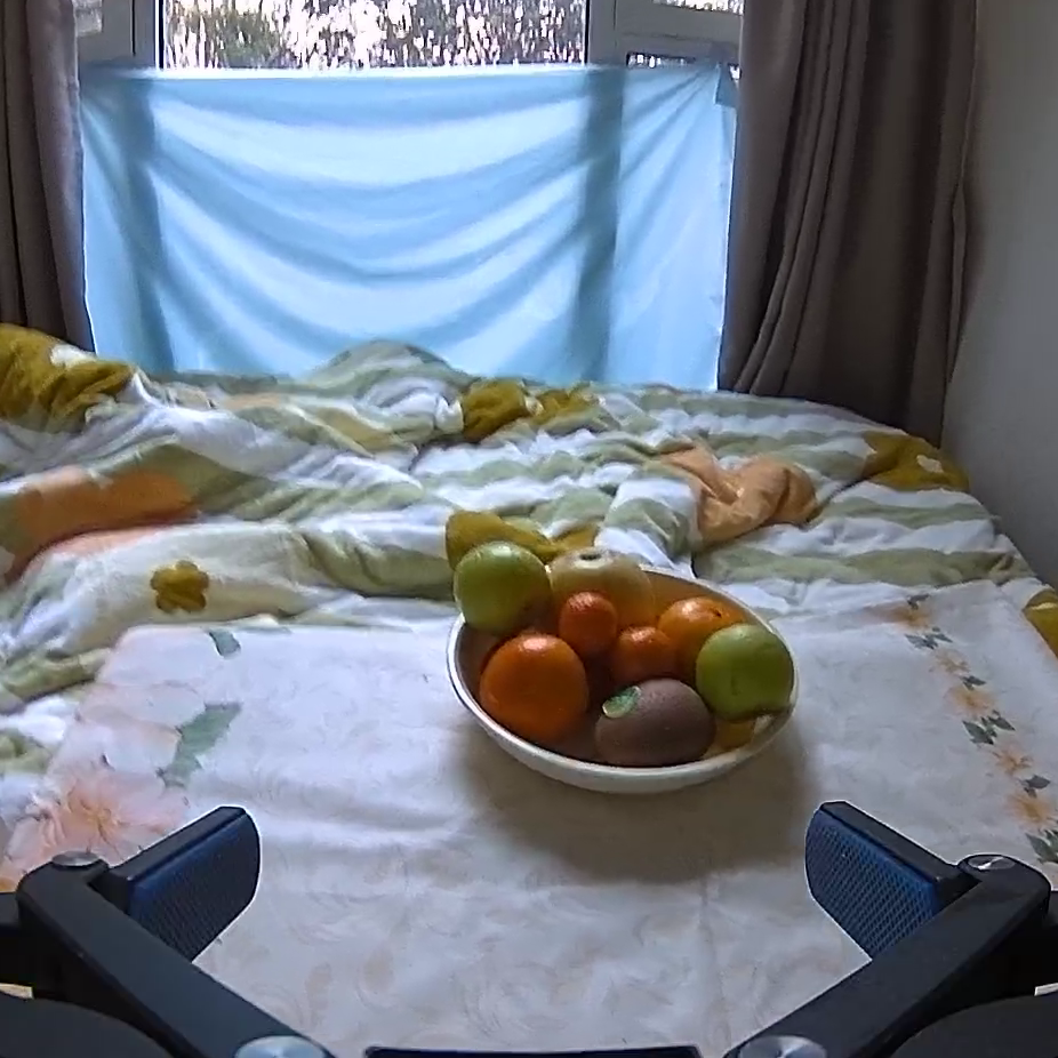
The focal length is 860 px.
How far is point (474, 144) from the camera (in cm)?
141.6
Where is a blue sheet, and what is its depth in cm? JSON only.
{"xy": [502, 221], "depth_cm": 150.3}
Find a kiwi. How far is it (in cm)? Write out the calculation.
Location: (659, 721)
Edges: (594, 723), (714, 723)
Apparent span = 714 - 594 = 120 px
Physical span ≈ 6.1 cm
Depth = focal length · physical span / apparent span = 860 · 6.1 / 120 = 43.7 cm
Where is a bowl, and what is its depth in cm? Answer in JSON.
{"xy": [470, 649], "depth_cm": 48.4}
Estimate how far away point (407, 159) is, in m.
1.424
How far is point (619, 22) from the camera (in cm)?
129.9
